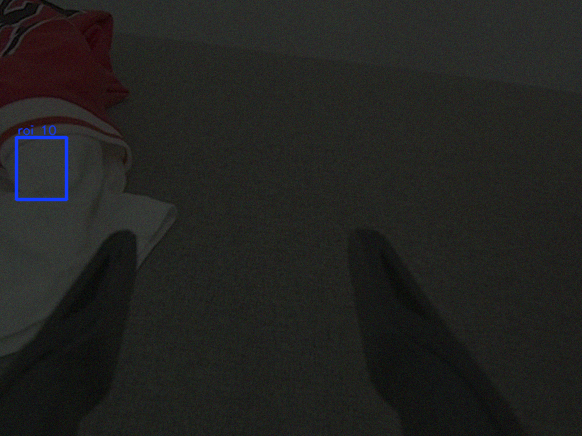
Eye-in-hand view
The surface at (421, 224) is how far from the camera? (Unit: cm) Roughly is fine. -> Roughly 25cm
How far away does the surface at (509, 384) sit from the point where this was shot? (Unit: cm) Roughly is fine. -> Roughly 19cm
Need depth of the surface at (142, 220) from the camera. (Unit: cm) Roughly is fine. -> Roughly 22cm
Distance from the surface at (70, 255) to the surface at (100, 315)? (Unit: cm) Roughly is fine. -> Roughly 11cm
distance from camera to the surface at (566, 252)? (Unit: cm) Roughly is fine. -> Roughly 25cm
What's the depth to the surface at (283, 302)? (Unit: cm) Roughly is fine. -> Roughly 20cm
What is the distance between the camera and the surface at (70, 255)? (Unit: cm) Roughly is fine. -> Roughly 18cm
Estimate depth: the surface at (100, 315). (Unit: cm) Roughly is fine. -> Roughly 8cm
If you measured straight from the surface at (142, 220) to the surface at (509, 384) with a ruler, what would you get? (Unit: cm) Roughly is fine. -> Roughly 15cm
